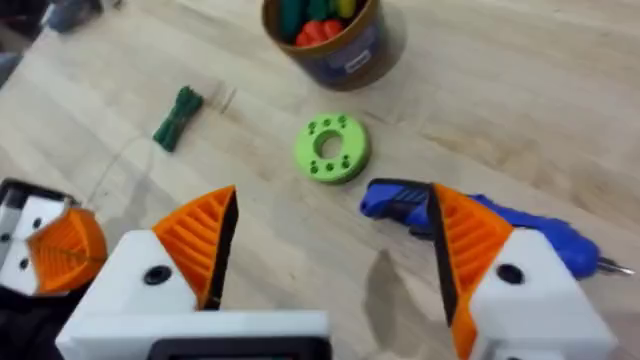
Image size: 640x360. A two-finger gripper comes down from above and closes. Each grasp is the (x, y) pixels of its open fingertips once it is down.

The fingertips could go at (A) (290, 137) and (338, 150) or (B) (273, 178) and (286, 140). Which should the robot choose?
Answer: A

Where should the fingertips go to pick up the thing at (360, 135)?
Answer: [[317, 189], [331, 149]]

